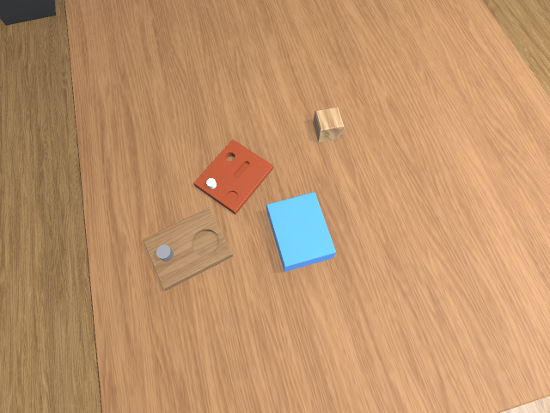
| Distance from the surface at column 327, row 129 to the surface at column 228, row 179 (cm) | 14.6 centimeters |
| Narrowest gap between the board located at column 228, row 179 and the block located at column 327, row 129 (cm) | 7.4 centimeters |
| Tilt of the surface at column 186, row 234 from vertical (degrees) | 90° |
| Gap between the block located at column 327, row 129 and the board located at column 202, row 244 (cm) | 17.4 centimeters |
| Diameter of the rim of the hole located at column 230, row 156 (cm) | 1.3 centimeters |
